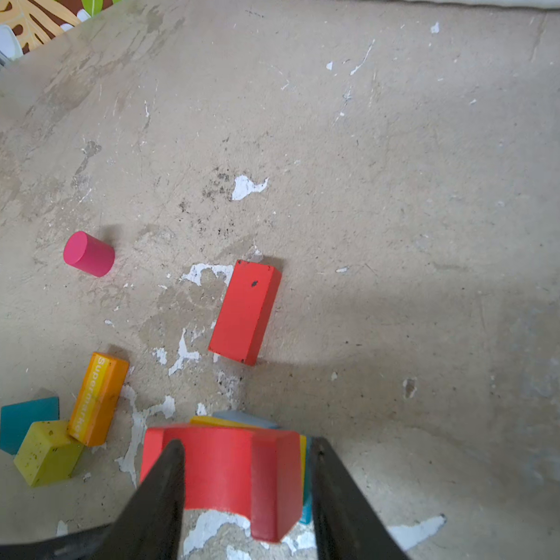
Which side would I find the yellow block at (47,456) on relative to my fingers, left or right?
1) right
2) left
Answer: 2)
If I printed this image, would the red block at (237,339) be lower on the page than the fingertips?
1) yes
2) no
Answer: 2)
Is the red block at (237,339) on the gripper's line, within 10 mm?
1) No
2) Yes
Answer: 1)
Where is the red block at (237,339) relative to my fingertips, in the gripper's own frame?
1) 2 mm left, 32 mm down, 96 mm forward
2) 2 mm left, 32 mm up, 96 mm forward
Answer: 1)
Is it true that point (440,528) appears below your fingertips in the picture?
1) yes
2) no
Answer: 1)
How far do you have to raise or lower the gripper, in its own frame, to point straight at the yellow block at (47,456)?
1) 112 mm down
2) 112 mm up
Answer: 1)
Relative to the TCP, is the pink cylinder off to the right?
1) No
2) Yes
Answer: 1)
